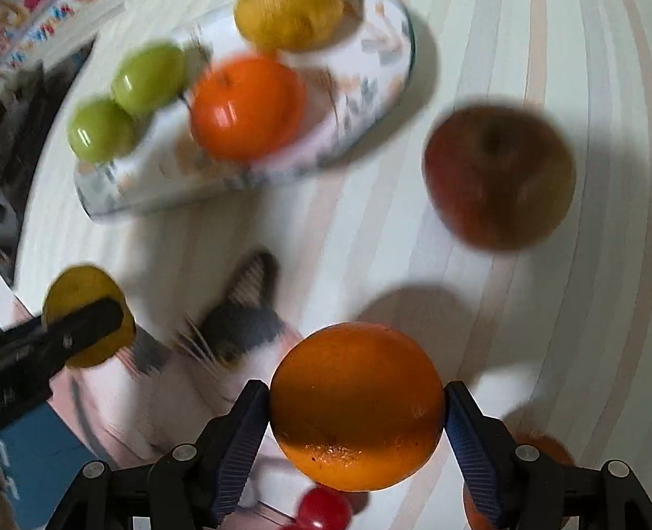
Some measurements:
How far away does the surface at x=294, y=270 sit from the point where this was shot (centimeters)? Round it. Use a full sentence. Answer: The z-distance from the camera to the surface at x=294, y=270 is 17 cm.
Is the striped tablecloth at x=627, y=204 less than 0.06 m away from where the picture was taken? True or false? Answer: False.
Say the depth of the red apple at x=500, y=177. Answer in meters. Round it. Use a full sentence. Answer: Seen from the camera, the red apple at x=500, y=177 lies at a depth of 0.10 m.
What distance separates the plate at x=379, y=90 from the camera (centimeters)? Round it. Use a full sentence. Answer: Looking through the camera, the plate at x=379, y=90 is about 15 cm away.
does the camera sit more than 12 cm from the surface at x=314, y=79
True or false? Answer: True.
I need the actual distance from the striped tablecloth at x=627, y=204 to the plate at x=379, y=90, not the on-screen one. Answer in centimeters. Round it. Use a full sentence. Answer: The plate at x=379, y=90 lies at a distance from the striped tablecloth at x=627, y=204 of about 14 cm.
